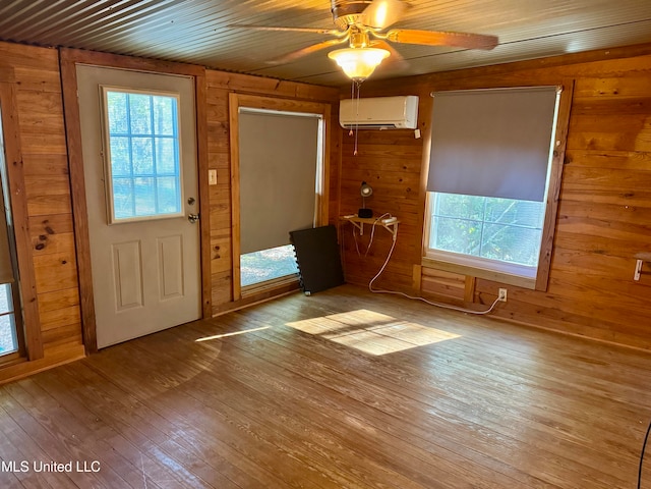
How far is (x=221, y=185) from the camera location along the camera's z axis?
153 inches

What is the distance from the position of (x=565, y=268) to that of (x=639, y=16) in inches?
76.7

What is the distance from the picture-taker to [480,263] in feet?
13.5

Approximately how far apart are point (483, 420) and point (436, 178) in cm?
232

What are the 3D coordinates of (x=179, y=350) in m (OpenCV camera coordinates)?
(-1.11, 0.81, 3.31)

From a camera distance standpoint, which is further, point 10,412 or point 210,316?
point 210,316

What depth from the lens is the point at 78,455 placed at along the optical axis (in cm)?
218

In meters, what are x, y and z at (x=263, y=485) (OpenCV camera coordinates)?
(-0.28, 1.10, 2.00)

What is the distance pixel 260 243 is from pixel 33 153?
82.4 inches

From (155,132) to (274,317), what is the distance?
6.10 ft

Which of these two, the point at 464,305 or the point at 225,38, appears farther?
the point at 464,305

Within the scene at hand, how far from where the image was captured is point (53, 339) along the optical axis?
304 centimetres

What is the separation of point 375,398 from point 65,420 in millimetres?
1789

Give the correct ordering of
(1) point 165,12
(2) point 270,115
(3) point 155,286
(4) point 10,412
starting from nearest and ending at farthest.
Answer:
(1) point 165,12 < (4) point 10,412 < (3) point 155,286 < (2) point 270,115

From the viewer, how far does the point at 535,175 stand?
357 centimetres

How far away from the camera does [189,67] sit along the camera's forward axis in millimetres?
3480

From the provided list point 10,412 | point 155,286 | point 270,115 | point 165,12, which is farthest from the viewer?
point 270,115

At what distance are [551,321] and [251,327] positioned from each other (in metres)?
2.59

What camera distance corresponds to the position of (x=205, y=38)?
2.67 m

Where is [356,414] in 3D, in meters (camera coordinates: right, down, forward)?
(0.18, 0.99, 2.55)

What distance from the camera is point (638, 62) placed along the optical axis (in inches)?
123

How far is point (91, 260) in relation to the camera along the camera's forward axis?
3152mm

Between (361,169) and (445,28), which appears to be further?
(361,169)
